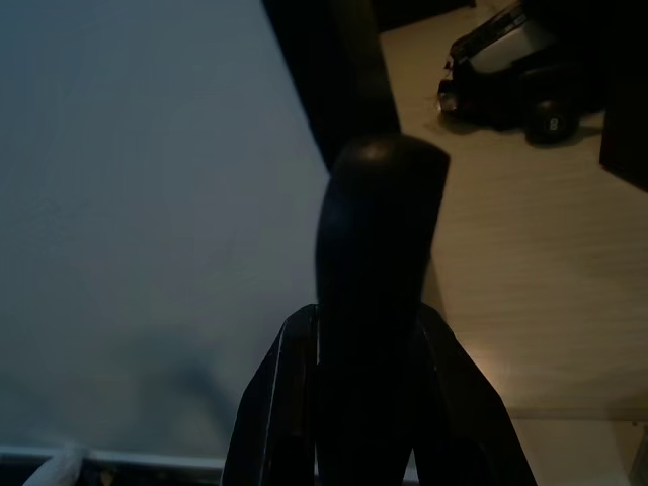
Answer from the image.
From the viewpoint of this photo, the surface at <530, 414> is 79.8 centimetres away.
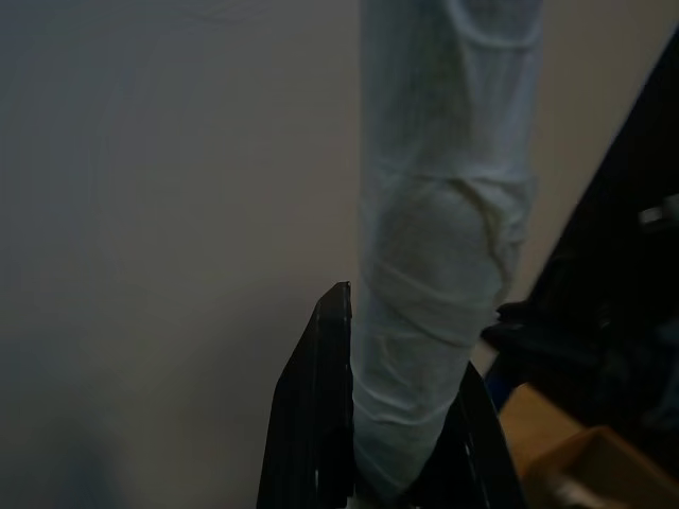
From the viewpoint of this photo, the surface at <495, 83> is 4.8 centimetres away.
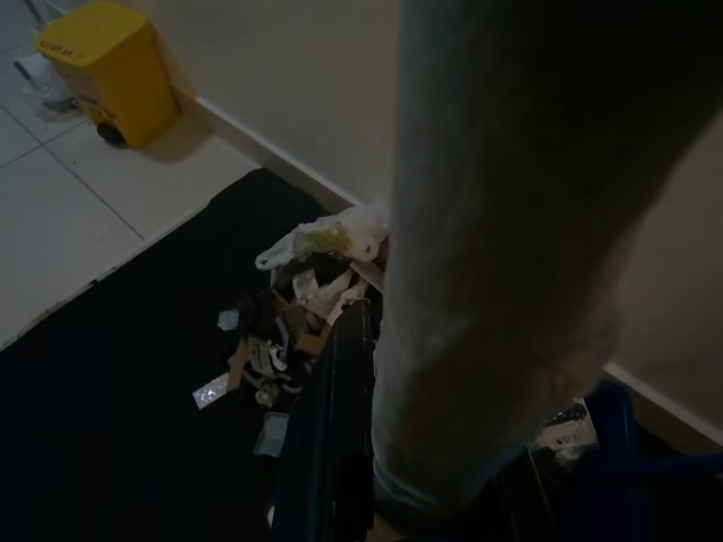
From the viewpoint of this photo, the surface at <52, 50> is 99.2 centimetres away.
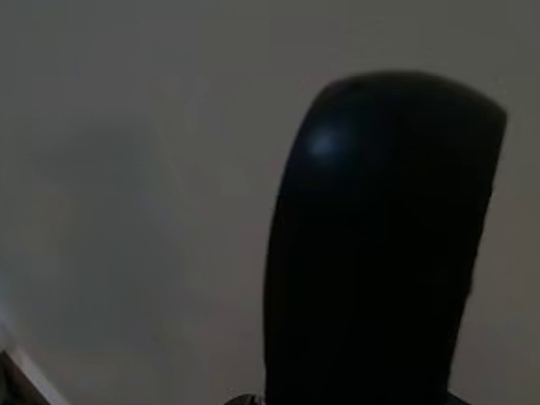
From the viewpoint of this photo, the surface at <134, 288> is 52.3 centimetres away.
